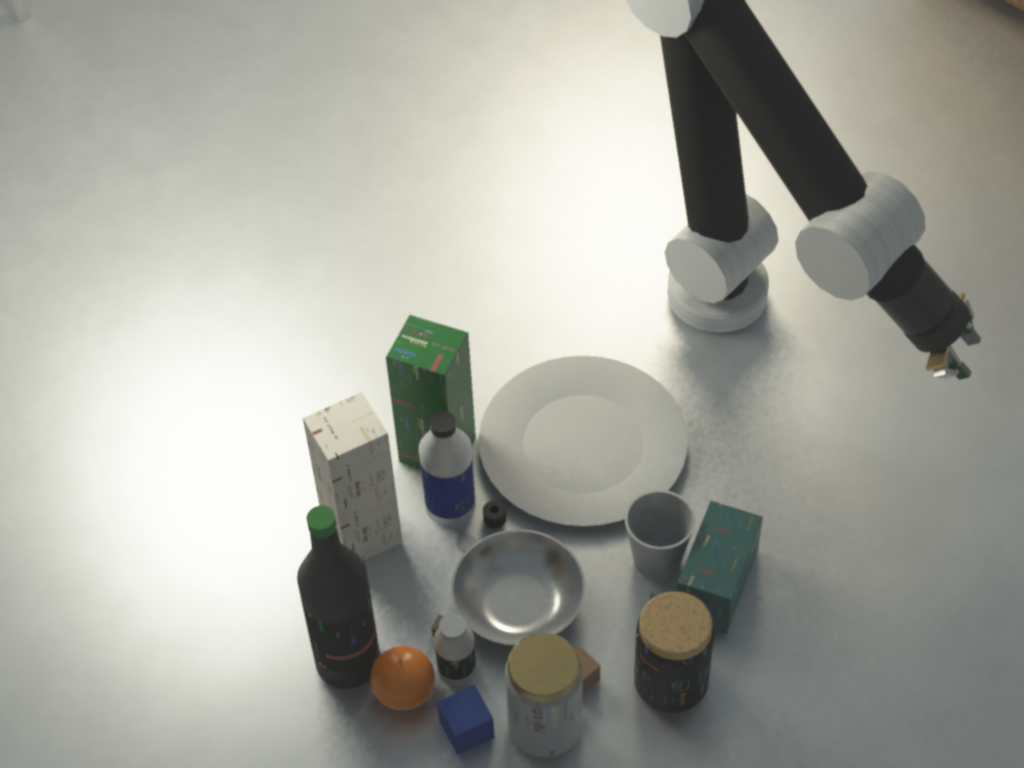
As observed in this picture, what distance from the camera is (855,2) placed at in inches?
113.25

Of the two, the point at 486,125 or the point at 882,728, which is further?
the point at 486,125

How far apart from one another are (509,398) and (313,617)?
467mm

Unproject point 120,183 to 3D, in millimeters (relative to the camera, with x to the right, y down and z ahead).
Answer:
(-547, -280, 2692)

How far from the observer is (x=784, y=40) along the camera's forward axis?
283.1 centimetres

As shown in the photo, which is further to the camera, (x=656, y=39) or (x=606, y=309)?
(x=656, y=39)

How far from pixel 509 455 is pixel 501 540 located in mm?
137

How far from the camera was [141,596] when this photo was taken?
7.500 ft

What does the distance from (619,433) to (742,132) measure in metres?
0.556

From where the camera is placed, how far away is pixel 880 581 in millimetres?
2272

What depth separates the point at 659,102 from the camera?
276.1cm

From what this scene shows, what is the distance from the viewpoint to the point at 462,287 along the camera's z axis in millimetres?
2562

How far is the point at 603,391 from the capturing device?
96.18 inches

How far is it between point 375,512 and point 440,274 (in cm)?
45.0

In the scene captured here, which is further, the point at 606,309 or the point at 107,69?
the point at 107,69

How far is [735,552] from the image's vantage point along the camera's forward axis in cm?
221.1

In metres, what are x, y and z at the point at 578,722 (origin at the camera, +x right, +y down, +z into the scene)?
(0.073, 0.373, 2.121)
